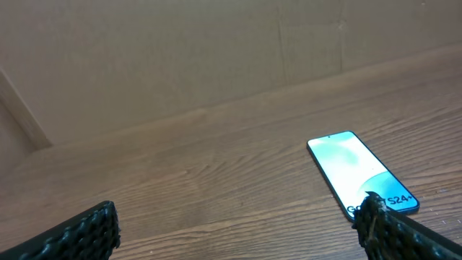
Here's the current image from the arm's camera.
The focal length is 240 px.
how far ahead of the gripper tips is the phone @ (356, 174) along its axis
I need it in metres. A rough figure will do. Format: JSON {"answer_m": 0.17}
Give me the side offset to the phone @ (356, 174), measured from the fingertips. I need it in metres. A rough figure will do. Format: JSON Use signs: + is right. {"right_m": 0.16}
